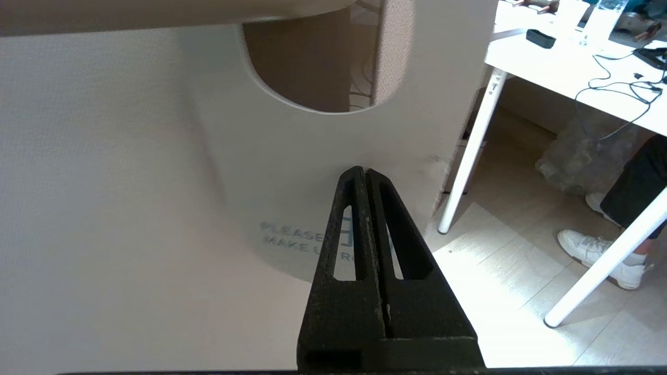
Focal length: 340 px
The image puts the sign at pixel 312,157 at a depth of 148 mm.
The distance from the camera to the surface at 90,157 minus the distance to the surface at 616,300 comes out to -1038 mm.
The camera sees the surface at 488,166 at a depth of 1690 mm.
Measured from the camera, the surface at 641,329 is 1132 mm away.
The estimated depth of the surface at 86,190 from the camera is 173 mm.
